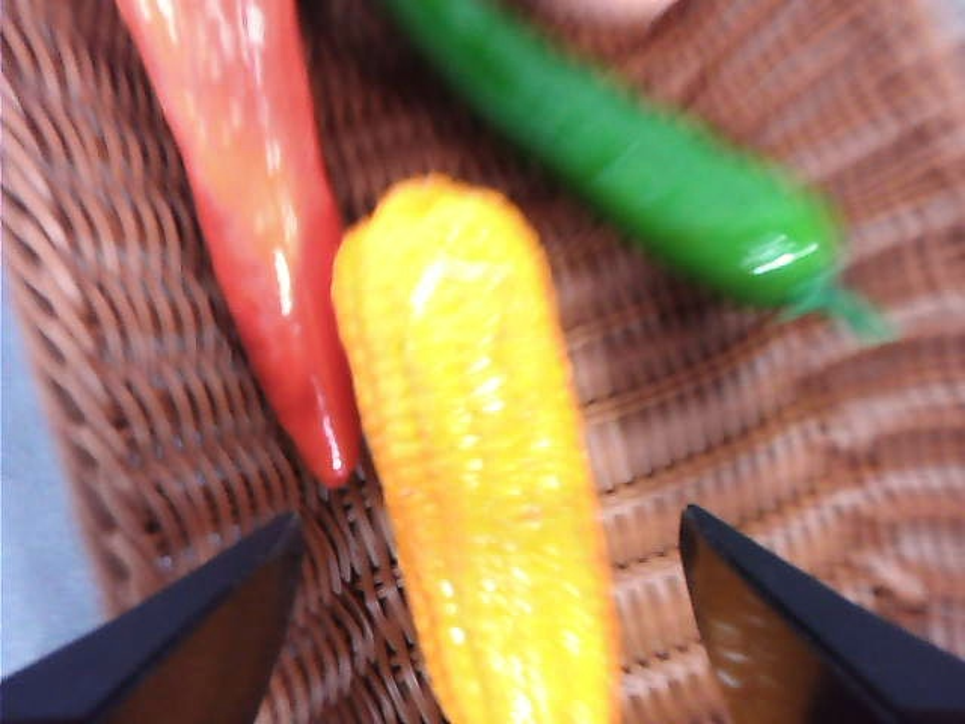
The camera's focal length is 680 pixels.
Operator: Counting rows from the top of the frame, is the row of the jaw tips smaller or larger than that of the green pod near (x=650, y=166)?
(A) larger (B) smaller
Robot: A
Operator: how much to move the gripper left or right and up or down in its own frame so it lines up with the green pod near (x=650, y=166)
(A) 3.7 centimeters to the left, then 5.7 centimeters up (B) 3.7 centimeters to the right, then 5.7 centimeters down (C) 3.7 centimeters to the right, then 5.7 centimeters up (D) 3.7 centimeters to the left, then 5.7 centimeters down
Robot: C
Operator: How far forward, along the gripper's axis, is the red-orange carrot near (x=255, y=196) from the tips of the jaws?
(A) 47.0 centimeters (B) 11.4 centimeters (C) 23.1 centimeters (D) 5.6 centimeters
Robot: D
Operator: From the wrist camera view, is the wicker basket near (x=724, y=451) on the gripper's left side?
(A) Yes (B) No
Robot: B
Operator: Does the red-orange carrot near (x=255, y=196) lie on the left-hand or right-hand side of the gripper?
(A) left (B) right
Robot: A
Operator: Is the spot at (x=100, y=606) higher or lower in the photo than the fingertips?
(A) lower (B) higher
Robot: A
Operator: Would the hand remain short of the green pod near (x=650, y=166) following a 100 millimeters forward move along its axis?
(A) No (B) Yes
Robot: A
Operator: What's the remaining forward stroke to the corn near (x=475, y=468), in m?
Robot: 0.017 meters
